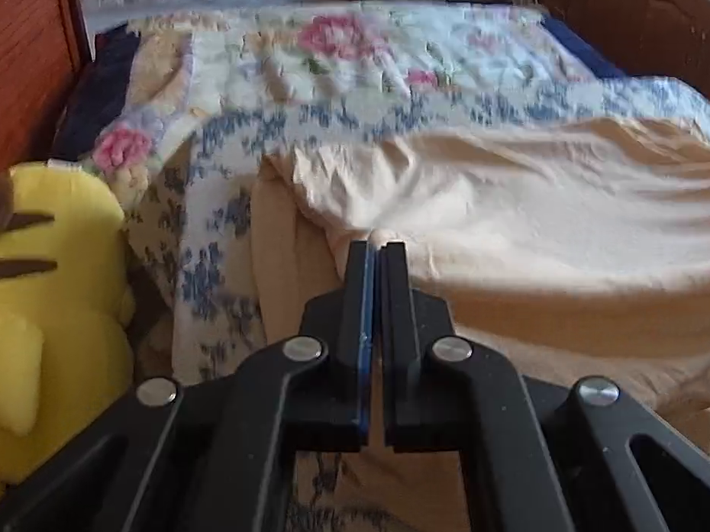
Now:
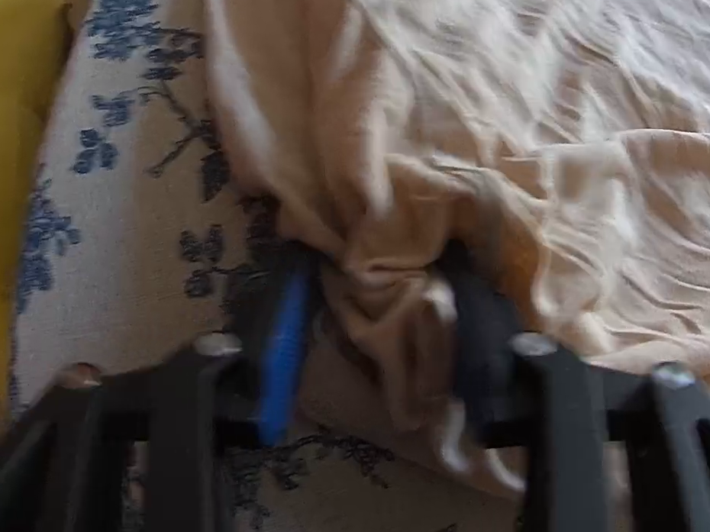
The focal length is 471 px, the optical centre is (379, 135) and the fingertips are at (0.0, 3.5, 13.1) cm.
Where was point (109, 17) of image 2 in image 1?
[194, 288]
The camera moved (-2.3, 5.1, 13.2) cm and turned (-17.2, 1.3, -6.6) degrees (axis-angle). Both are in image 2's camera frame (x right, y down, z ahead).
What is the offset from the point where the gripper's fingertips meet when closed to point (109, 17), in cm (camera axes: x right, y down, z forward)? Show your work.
Same point in image 1: (194, 288)
Lens distortion: too large to triangulate
Depth by eye ≈ 17.8 cm
Right of the camera ≈ -11.9 cm
Down from the camera ≈ -5.2 cm
From the fingertips = (right, down, depth) - fingertips = (-11.9, -5.2, 17.8) - (0.0, 3.5, 13.1) = (-11.9, -8.7, 4.7) cm
Would closing now pinch that exact spot? no
